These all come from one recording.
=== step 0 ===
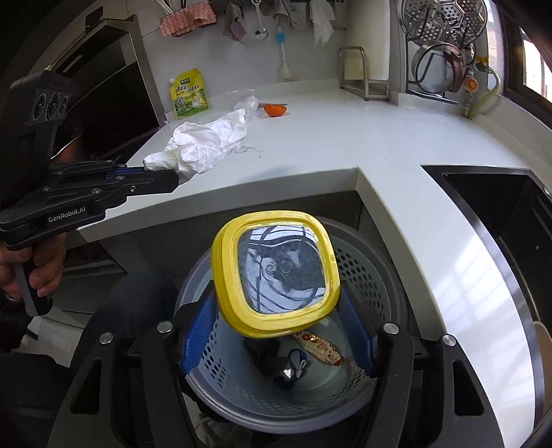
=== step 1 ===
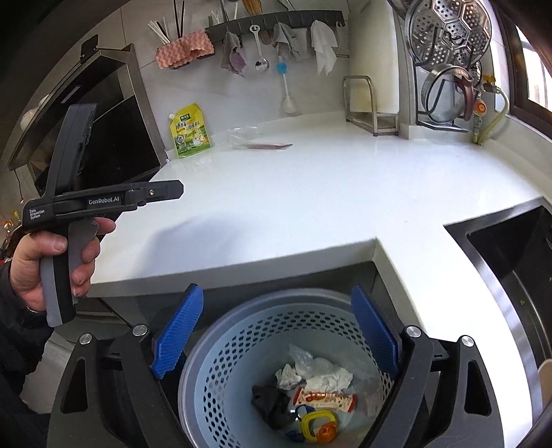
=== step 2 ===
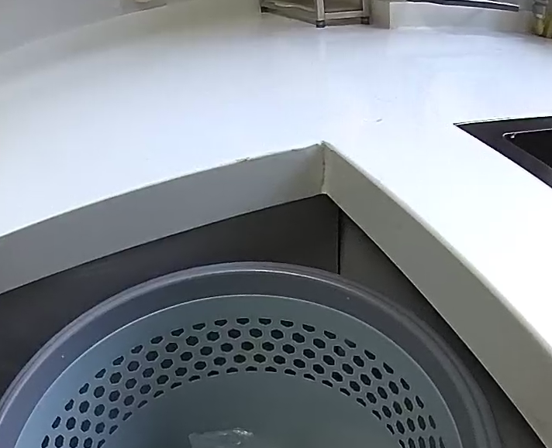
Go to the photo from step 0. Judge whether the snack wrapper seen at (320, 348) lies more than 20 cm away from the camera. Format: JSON {"answer": true}
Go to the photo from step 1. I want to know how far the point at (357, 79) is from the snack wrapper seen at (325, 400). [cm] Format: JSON {"answer_cm": 78.1}
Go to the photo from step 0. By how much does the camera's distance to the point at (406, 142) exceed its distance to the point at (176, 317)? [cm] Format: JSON {"answer_cm": 20.9}
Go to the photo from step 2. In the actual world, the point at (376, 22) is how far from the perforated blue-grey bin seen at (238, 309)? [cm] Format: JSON {"answer_cm": 49.6}
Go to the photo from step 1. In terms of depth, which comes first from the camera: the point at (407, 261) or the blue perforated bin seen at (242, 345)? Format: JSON {"answer": "point at (407, 261)"}
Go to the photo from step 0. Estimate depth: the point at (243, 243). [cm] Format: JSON {"answer_cm": 10.5}
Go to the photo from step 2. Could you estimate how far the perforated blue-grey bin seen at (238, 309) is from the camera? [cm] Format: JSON {"answer_cm": 30.1}
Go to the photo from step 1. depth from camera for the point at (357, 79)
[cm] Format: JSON {"answer_cm": 44.6}
